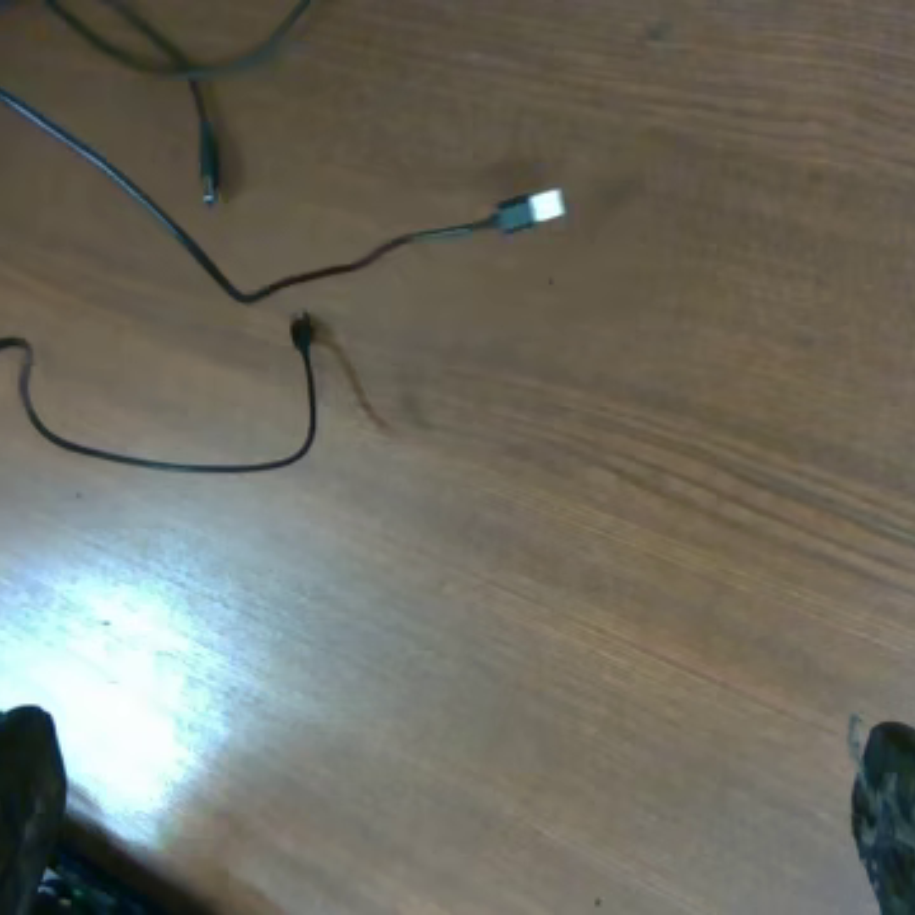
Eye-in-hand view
do i go right to grab the plug at (527, 212)?
A. No
B. Yes
=> B
How should the TCP move vertically in its camera image, up or down, to point straight at the plug at (527, 212)?
A. down
B. up
=> B
How far does the hand have to reach forward to get level with the plug at (527, 212)?
A. 35.2 centimeters
B. 16.7 centimeters
=> A
